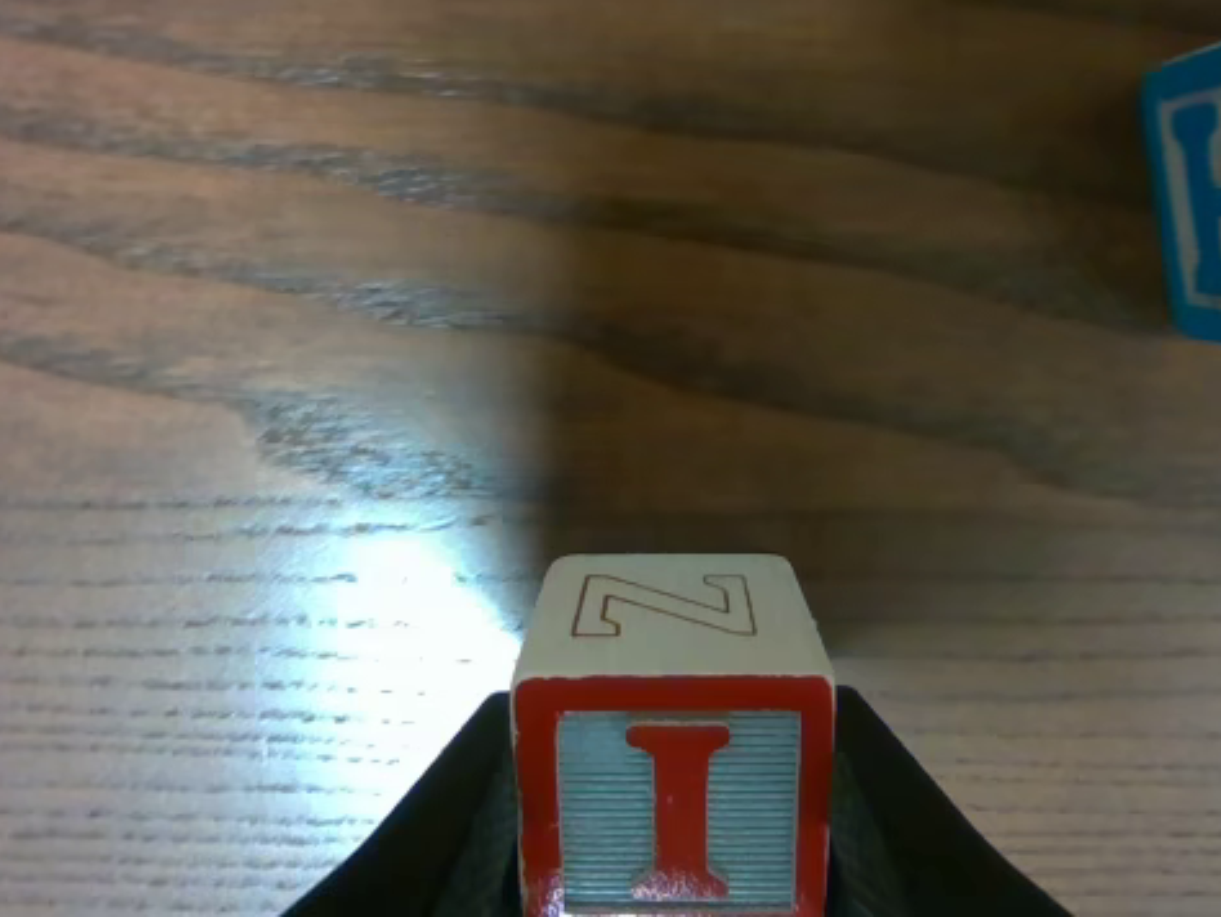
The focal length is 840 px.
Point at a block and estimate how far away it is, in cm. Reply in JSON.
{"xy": [676, 673], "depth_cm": 7.5}
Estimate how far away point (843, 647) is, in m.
0.11
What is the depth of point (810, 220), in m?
0.10
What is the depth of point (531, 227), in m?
0.10
